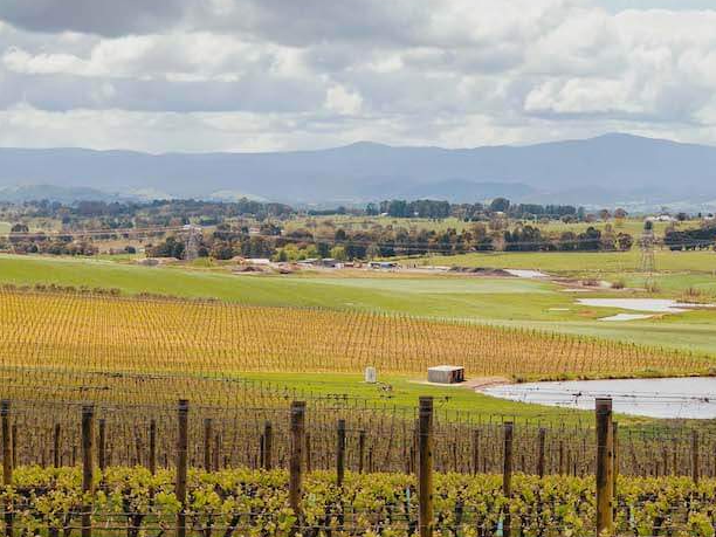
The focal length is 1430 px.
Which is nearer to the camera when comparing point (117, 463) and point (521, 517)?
point (521, 517)

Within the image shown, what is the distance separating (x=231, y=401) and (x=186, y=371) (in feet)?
45.2

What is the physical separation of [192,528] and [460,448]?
770 inches

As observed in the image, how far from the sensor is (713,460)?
38.9 meters

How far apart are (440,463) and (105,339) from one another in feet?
118

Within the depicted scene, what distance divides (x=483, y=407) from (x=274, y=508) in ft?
106

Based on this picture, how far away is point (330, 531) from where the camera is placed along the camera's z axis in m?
18.2

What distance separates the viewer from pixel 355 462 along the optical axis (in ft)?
123

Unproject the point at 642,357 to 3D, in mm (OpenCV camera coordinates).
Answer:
(14006, 4380, 69274)

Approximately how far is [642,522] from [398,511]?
3590 mm

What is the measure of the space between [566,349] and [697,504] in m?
52.4

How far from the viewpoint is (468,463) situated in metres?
38.4

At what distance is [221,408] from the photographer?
43584 millimetres

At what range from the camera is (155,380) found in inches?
2016

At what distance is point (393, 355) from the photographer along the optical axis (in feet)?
233

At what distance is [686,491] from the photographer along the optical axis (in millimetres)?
24531

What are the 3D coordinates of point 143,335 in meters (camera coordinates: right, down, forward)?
(-10.57, 3.41, 72.36)

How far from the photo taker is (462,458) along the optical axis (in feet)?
126

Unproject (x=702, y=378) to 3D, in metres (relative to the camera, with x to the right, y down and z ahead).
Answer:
(15.14, 4.83, 61.68)
